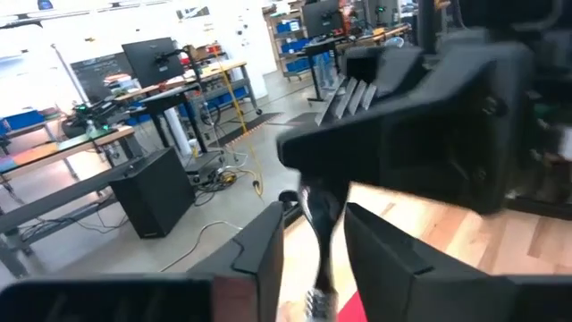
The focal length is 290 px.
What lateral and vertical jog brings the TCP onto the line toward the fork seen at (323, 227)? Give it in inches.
right by 0.1 inches; down by 0.2 inches

